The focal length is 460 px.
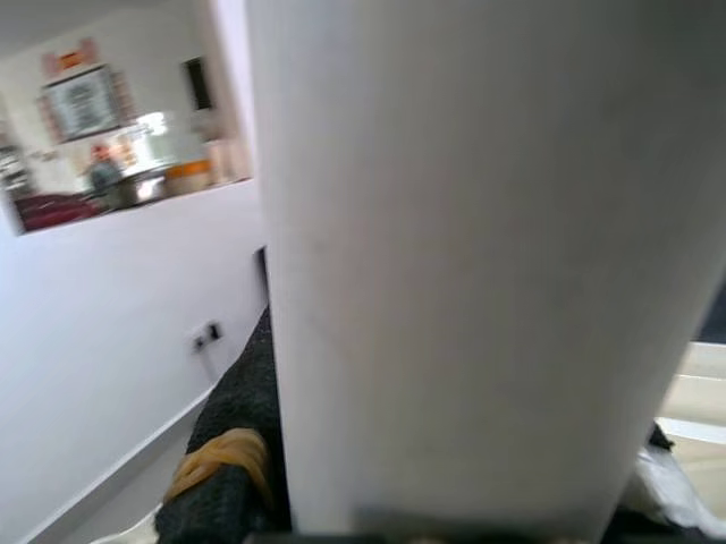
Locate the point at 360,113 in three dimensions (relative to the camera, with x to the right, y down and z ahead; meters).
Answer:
(0.000, -0.017, 0.049)

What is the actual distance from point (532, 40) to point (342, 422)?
5.1cm

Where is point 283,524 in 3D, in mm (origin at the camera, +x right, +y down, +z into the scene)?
(-13, 40, 72)

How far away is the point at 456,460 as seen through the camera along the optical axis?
0.062 meters

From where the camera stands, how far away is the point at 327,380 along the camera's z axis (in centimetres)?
6.1

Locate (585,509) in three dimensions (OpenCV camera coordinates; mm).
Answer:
(33, 36, 68)

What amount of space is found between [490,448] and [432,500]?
12 millimetres

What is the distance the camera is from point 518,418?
5.9cm

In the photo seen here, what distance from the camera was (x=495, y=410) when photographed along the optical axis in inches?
2.30

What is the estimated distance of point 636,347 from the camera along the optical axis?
0.186 ft

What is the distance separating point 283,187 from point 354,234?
0.45 inches

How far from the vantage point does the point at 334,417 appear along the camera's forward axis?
63 millimetres

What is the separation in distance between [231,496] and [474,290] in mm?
46

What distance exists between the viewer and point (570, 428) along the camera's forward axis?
61 millimetres

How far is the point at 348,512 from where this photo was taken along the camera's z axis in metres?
0.068

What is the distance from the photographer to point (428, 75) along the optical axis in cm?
4.7

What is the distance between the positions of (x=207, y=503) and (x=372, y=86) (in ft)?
0.198
